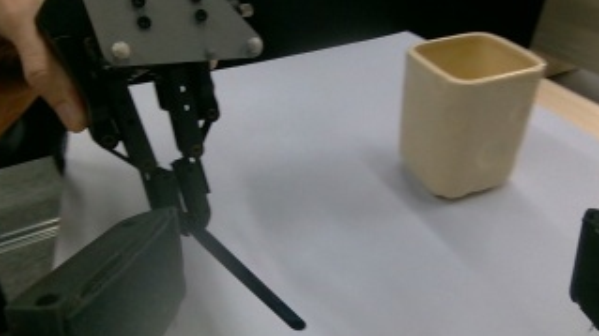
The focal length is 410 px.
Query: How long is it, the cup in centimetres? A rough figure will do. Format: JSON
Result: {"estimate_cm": 14}
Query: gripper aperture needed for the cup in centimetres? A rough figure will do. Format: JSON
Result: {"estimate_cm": 10}
